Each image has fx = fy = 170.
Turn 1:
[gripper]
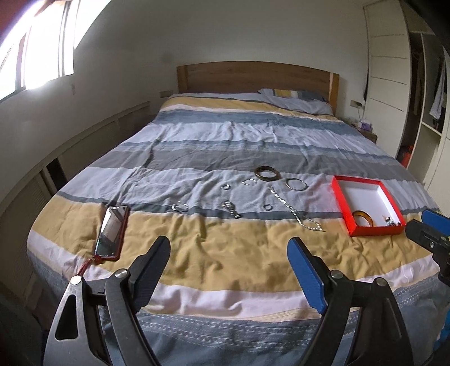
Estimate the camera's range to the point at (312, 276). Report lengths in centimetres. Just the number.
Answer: 7.3
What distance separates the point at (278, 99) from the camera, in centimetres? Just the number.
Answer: 146.8
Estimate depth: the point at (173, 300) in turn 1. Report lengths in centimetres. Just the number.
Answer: 23.2
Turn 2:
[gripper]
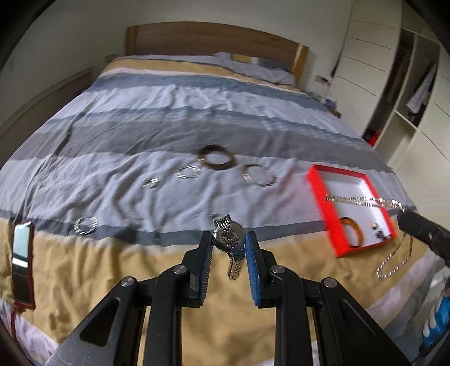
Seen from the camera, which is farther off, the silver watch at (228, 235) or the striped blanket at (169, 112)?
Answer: striped blanket
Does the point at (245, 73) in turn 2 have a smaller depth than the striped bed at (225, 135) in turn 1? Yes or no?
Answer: No.
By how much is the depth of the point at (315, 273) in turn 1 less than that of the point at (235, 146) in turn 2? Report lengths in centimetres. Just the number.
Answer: 32.8
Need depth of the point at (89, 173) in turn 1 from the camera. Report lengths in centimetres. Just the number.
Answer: 54.4
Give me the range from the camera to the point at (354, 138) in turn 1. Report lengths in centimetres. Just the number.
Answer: 90.5
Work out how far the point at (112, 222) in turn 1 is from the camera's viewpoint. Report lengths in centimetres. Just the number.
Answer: 36.8
